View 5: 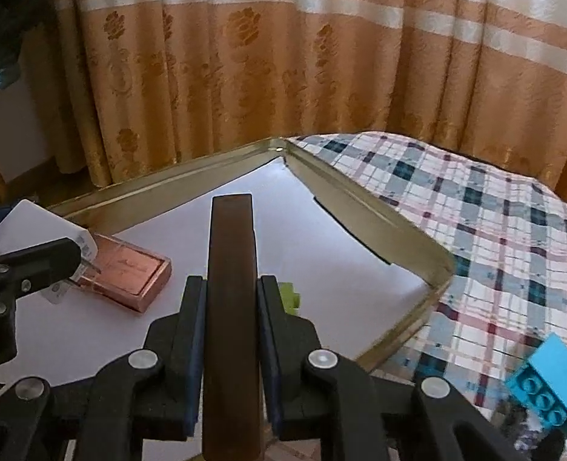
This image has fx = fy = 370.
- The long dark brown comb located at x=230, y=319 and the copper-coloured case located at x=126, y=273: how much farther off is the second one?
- 11.6 cm.
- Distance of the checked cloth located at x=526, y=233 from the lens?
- 31.5 cm.
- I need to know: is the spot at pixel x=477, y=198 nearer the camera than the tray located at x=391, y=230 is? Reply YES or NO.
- NO.
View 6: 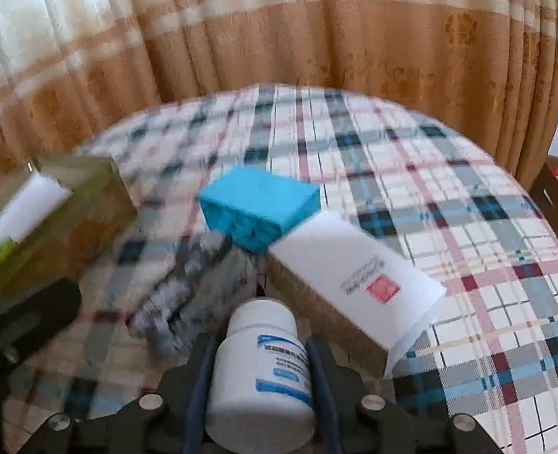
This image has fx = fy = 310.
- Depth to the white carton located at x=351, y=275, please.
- 12.8 cm.
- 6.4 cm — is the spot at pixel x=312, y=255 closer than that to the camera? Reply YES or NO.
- NO.
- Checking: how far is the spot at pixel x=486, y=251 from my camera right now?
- 14.8 cm.
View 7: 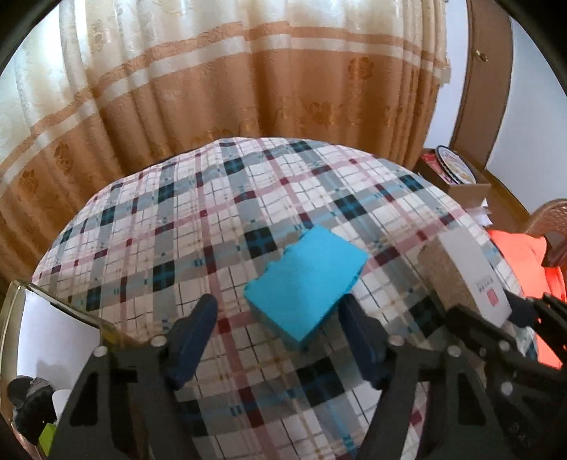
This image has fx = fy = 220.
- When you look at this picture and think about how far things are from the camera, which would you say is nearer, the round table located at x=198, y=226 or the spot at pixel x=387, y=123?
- The round table located at x=198, y=226.
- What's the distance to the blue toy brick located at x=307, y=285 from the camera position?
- 10.6 cm.
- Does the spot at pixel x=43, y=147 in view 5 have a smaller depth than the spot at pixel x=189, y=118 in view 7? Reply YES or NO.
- NO.
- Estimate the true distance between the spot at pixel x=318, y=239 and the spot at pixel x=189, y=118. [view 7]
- 38.1 cm.
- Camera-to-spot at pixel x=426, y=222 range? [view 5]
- 32.9 cm.
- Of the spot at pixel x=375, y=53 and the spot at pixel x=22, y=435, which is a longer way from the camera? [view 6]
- The spot at pixel x=375, y=53.
